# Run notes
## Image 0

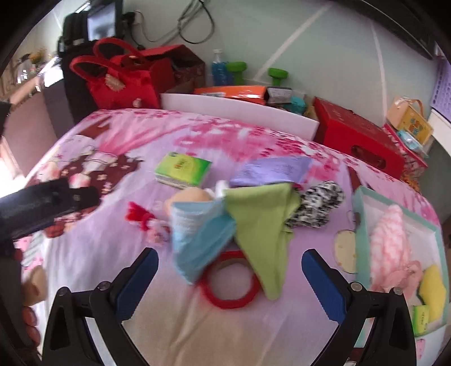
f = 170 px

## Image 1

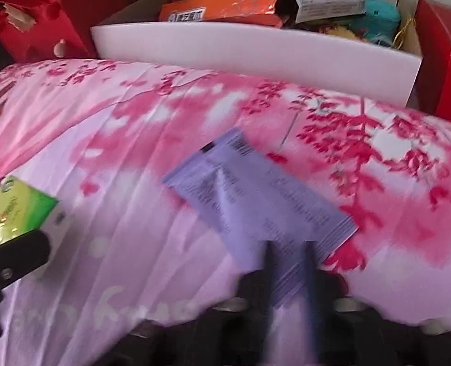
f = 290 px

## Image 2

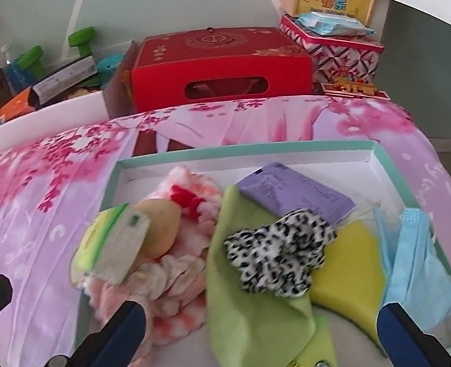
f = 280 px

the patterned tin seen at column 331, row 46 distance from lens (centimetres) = 51.0
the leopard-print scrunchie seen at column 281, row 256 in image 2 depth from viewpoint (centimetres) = 15.7
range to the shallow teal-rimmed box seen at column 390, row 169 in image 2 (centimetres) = 26.1
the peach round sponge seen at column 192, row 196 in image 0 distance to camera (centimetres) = 18.9
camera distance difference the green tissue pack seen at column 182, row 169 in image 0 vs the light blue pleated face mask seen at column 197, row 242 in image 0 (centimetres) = 8.7
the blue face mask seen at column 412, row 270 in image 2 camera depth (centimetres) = 13.6
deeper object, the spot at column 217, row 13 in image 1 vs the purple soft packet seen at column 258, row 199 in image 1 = spot at column 217, row 13 in image 1
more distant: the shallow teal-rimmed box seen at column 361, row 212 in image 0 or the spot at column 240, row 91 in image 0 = spot at column 240, row 91 in image 0
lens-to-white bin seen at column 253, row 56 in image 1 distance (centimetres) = 25.9
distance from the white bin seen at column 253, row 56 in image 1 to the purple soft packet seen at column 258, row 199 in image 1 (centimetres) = 16.5
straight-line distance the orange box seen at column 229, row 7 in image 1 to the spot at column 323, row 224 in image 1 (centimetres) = 23.5
